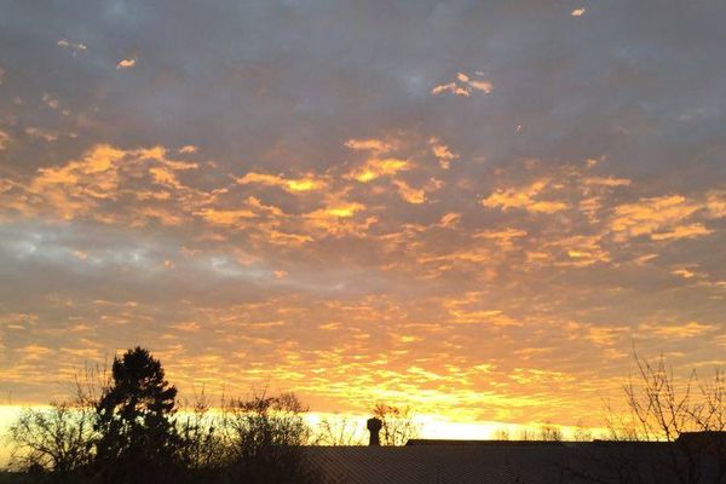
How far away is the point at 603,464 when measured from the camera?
50.3 ft

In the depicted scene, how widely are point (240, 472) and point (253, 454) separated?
3164mm

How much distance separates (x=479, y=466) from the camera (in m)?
39.7

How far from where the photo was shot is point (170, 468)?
26.7 m

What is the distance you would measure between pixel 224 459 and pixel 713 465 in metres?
24.0

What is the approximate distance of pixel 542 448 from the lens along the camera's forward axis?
4269cm

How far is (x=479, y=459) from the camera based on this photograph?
41156 mm

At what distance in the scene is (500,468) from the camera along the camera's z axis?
39.4 m

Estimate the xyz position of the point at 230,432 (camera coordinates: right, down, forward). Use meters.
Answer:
(-8.78, 12.63, 46.34)

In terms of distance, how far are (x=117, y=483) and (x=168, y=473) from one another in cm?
212

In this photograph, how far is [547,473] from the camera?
36750 millimetres

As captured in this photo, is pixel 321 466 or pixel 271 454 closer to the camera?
pixel 271 454

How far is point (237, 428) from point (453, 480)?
12.8 meters

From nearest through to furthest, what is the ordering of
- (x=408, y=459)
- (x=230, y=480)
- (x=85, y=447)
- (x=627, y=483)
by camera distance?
(x=627, y=483)
(x=230, y=480)
(x=85, y=447)
(x=408, y=459)

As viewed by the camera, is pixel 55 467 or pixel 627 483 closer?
pixel 627 483

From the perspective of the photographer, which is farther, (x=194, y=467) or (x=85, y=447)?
(x=85, y=447)

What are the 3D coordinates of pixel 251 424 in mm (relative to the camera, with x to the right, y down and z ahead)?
(-6726, 10943, 42031)

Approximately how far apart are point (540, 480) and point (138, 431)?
68.4 ft

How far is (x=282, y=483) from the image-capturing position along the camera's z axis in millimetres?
28562

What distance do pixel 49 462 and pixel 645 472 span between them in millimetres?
38025

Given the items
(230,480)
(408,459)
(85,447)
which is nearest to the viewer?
(230,480)

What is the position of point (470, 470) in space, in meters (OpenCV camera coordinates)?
(5.98, 12.74, 39.06)

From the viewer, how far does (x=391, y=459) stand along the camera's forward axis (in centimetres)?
4069
